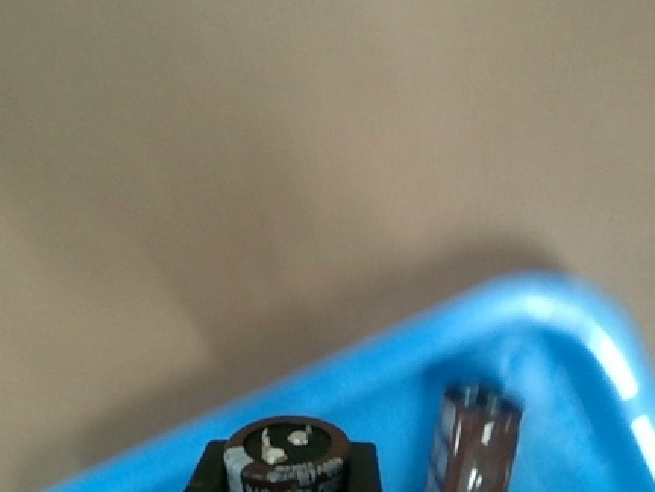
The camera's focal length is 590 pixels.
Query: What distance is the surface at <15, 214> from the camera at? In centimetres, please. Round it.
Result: 24 cm
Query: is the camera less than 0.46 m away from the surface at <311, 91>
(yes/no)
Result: yes
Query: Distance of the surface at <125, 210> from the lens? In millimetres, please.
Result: 234 mm
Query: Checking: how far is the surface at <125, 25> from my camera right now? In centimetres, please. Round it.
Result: 22 cm
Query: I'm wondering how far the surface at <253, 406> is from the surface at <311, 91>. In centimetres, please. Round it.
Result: 12 cm
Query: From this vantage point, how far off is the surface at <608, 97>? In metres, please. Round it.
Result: 0.21 m
